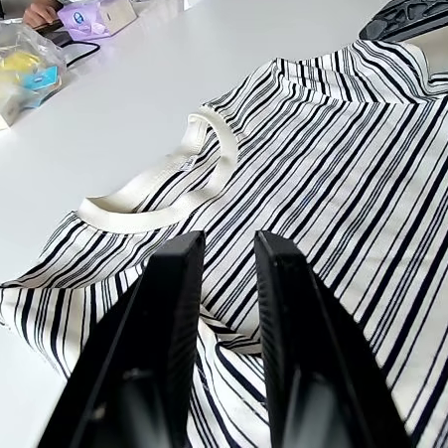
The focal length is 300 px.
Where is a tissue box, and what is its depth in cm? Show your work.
Pixel: (95, 18)
Opposite edges: (66, 28), (131, 5)
Apparent size = sqrt((131 - 66)^2 + (28 - 5)^2) = 69 px
Actual size ≈ 15.5 cm
Distance from the camera = focal length * actual size / apparent size = 300 * 15.5 / 69 = 67.4 cm
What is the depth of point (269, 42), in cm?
41.1
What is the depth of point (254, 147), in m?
0.258
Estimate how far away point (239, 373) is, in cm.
13.1
